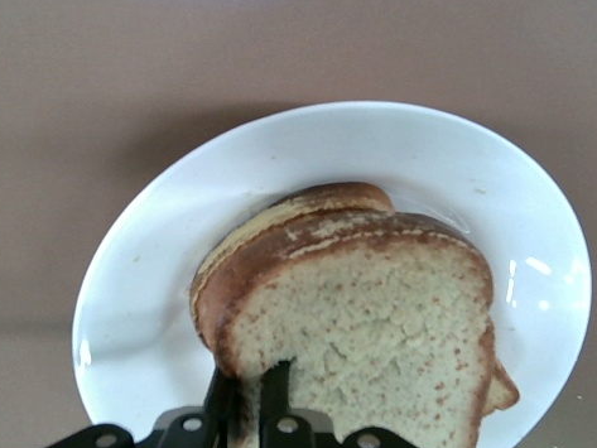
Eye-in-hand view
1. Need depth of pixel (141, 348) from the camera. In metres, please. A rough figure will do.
Pixel (141, 348) appears at a camera distance of 0.20 m.
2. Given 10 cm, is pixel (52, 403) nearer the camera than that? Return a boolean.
False
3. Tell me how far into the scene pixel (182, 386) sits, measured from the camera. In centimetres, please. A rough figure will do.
The estimated depth of pixel (182, 386) from the camera is 22 cm.
